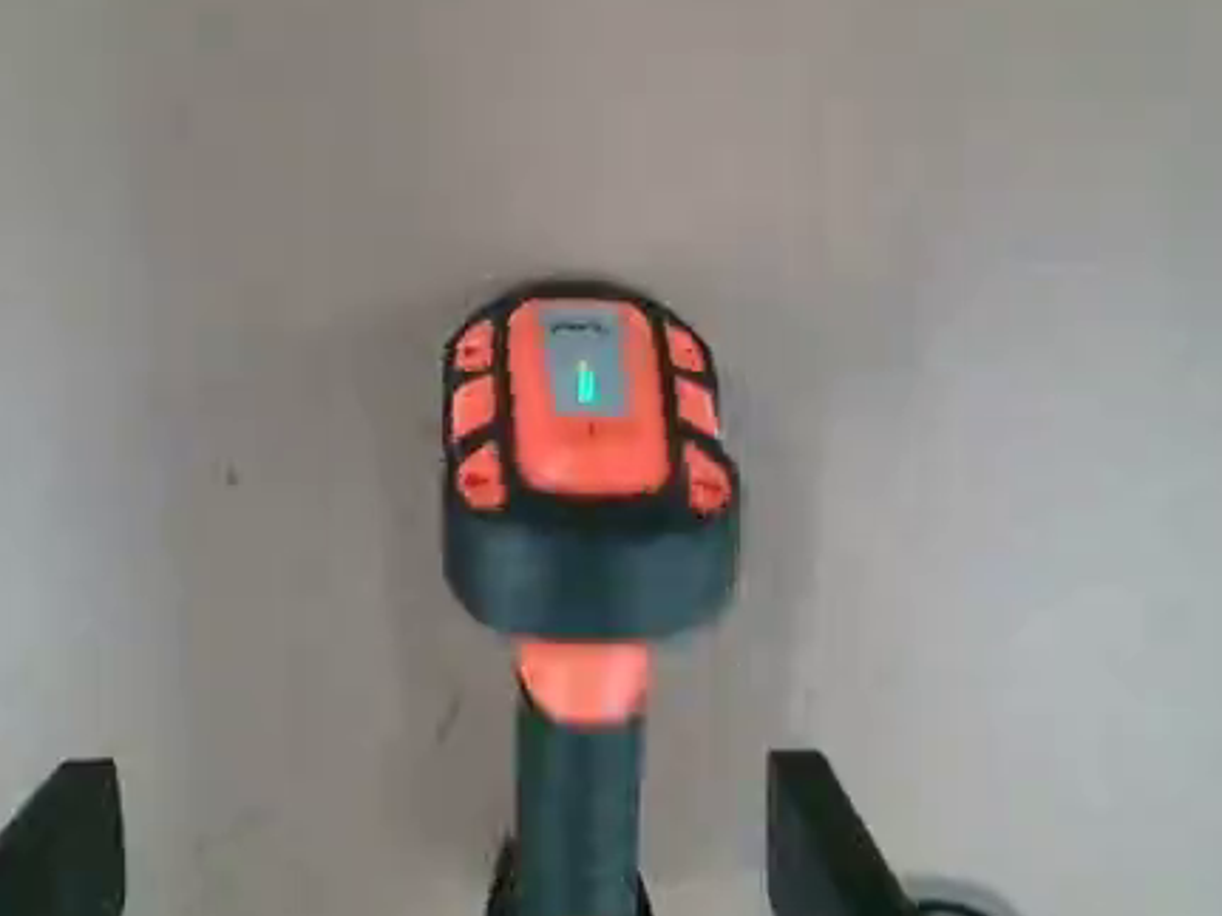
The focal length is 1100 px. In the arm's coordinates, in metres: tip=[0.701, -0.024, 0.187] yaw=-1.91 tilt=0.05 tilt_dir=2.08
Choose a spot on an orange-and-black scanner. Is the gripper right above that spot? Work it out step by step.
Orange-and-black scanner: pixel (588, 486)
Going straight down, the gripper lands at: (490, 559)
Offset right in the picture ≈ 0.022 m
Offset up in the picture ≈ 0.016 m
Picture right, in the arm's axes = (cos(yaw), sin(yaw)) = (cos(-1.91), sin(-1.91)) = (-0.333, -0.943)
Picture up, in the arm's axes = (-sin(yaw), cos(yaw)) = (0.943, -0.333)
Move = offset right × picture right + offset up × picture up = 0.022 × (-0.333, -0.943) + 0.016 × (0.943, -0.333) = (0.008, -0.026) m
New position = tip + move = (0.701, -0.024) + (0.008, -0.026) = (0.709, -0.050) m
Distance to move = √(0.008² + (-0.026)²) = 0.027 m
Lined up (within 0.02 m)? 0.027 ≥ 0.02, so no
